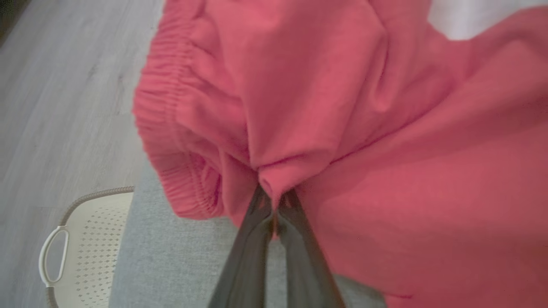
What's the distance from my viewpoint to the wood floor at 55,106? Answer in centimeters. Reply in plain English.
Its depth is about 83.2 cm.
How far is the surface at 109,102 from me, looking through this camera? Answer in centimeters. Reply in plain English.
Its depth is about 76.5 cm.
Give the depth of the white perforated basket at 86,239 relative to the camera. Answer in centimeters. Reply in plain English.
Somewhere near 46.1 cm.
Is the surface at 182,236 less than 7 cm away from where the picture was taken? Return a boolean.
False
